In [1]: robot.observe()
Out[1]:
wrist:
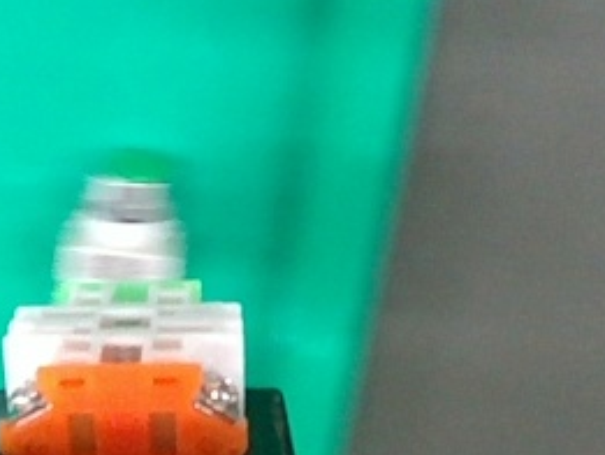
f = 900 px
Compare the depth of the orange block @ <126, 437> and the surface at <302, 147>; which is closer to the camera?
the orange block @ <126, 437>
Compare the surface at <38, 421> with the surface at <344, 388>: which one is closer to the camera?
the surface at <38, 421>
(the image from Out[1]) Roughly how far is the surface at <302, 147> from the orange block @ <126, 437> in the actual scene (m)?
0.209 m
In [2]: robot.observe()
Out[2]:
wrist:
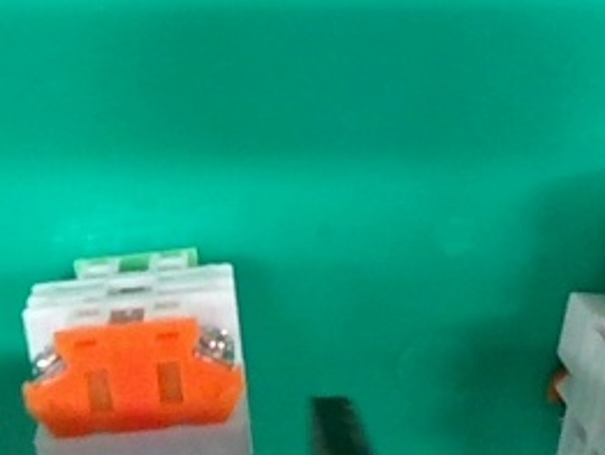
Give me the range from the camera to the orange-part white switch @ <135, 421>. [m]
0.153 m
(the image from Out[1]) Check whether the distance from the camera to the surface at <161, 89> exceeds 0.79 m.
nope
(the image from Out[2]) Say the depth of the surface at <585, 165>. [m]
0.176 m
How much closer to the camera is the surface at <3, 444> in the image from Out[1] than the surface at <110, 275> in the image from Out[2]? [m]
0.032 m
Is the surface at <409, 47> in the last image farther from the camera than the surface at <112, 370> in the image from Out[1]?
yep
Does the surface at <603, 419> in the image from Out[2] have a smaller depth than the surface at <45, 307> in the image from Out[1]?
nope
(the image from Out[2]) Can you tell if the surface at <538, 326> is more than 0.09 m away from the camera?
yep
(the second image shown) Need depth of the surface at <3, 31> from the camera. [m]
0.153 m
